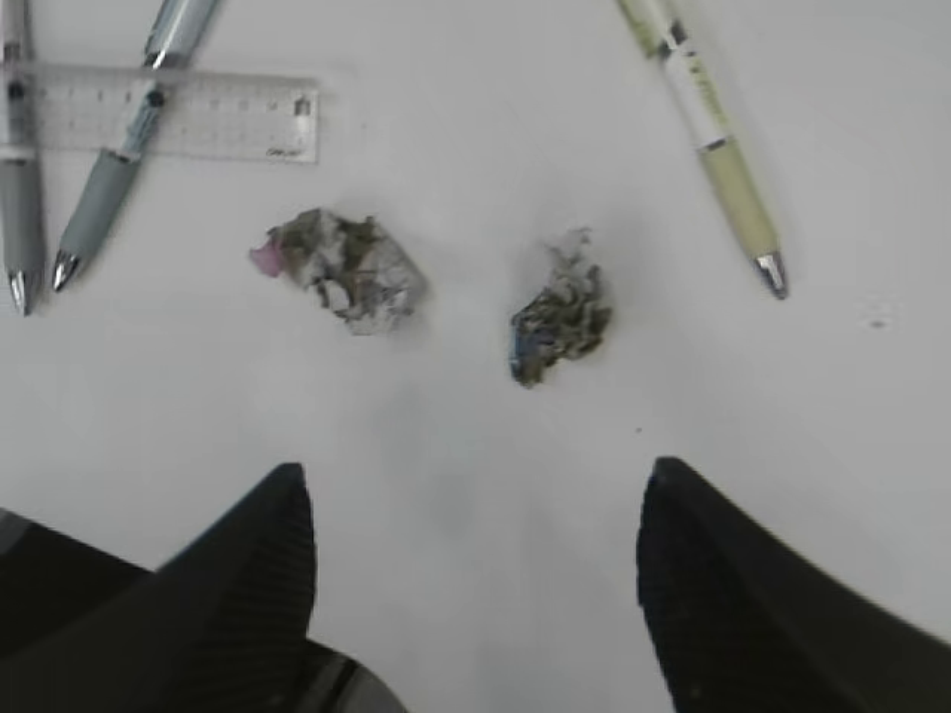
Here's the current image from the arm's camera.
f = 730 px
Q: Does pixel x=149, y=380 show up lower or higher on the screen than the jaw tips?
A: Pixel x=149, y=380 is higher in the camera image.
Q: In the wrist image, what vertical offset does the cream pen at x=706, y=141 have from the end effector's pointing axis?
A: 3.1 cm up relative to the gripper axis.
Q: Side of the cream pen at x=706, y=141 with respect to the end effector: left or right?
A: It's right for the cream pen at x=706, y=141.
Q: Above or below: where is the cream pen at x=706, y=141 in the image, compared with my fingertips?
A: The cream pen at x=706, y=141 appears above the fingertips in the image.
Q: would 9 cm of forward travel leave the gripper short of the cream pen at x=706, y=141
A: Yep.
